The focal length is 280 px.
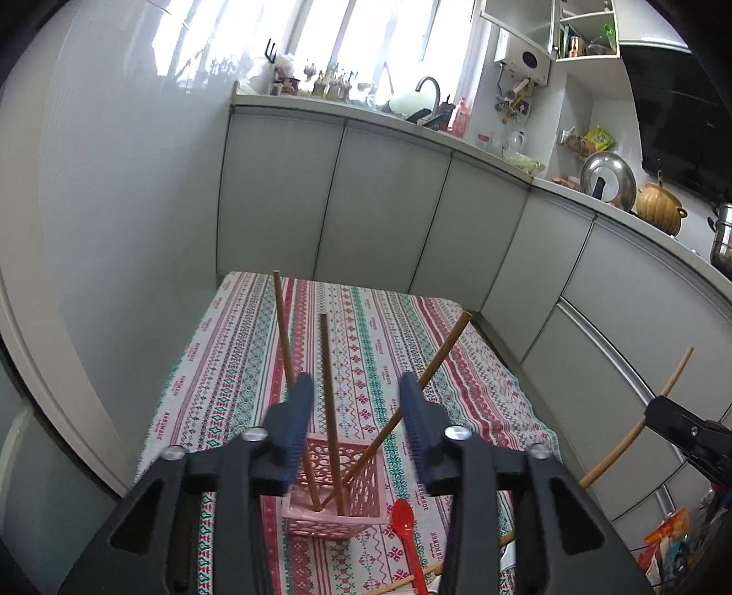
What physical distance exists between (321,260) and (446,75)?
55.48 inches

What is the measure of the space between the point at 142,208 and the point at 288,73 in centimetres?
118.8

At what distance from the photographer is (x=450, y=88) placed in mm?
1246

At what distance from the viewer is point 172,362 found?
27.02 inches

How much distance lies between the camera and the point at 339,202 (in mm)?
953

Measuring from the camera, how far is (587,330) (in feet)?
2.224

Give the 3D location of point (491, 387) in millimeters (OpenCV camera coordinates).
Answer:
(251, 147, 472)

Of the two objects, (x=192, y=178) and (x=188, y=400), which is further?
(x=192, y=178)

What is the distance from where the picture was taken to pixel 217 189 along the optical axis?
84.1 cm

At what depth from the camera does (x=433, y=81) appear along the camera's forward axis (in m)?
0.977

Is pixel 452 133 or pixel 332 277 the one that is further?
pixel 452 133

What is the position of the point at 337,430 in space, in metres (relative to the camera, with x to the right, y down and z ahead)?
(-0.025, 0.154, 0.337)

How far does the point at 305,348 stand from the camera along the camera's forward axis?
46.4cm

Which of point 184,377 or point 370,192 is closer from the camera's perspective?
point 184,377

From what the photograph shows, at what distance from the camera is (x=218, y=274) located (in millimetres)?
1045

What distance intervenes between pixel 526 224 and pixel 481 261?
10.63 inches

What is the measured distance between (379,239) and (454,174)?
1.280ft

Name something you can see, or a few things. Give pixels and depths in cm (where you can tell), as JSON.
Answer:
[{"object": "chopstick", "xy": [331, 408]}, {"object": "pink basket", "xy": [362, 476], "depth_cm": 23.5}]
